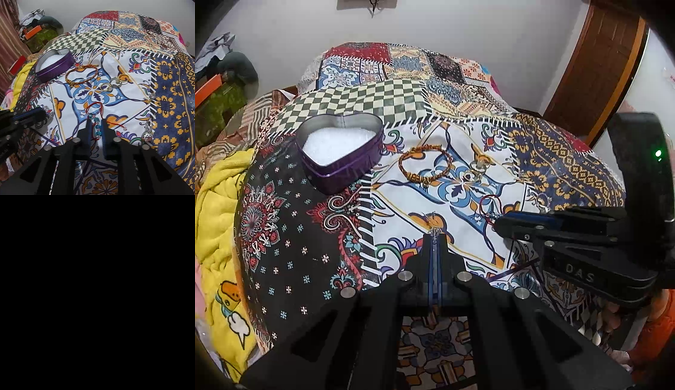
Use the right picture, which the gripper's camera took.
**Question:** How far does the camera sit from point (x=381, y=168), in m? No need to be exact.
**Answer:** 0.19m.

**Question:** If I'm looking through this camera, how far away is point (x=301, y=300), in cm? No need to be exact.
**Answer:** 9cm.

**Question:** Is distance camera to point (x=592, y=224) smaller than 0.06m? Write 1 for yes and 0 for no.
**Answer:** 0

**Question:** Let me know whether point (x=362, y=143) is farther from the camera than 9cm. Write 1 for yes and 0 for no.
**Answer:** 1

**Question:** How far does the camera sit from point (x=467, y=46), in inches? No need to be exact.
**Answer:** 45in.

